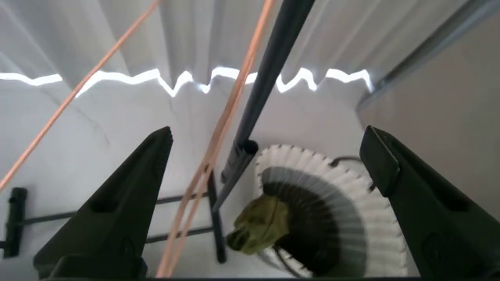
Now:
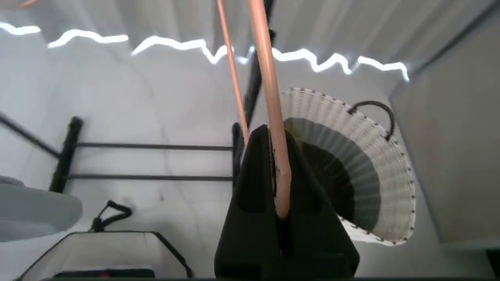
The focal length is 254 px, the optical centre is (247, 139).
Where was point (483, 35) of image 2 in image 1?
[442, 55]
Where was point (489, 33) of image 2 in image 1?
[448, 54]
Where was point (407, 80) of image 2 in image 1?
[371, 90]
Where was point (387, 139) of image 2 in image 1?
[371, 189]
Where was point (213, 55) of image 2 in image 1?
[171, 86]
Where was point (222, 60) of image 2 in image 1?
[181, 90]
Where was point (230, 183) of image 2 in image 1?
[211, 233]
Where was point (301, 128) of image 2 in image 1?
[279, 173]
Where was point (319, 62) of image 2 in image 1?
[285, 82]
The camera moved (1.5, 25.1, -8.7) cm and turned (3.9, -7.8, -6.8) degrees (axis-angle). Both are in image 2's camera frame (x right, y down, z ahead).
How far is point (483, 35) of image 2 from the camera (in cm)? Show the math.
In image 1: (442, 55)
Lens distortion: small
With the camera's turn undone = (442, 55) rotated by (-3.9, 7.8, 6.8) degrees = (508, 93)
Shift in y = 93 − 35 = 58 px
Pixels from centre = 93 − 139 = -46 px
Depth = (focal length × move down − pixels from centre × move ahead) / shift = (254 × 25.1 − (-46) × (-8.7)) / 58 = (6375.4 − 400.2) / 58 = 5975.2 / 58 = 103.0 cm
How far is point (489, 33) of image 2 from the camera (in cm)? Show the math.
In image 1: (448, 54)
Lens distortion: small
With the camera's turn undone = (448, 54) rotated by (-3.9, 7.8, 6.8) degrees = (516, 92)
Shift in y = 92 − 33 = 59 px
Pixels from centre = 92 − 139 = -47 px
Depth = (focal length × move down − pixels from centre × move ahead) / shift = (254 × 25.1 − (-47) × (-8.7)) / 59 = (6375.4 − 408.9) / 59 = 5966.5 / 59 = 101.1 cm
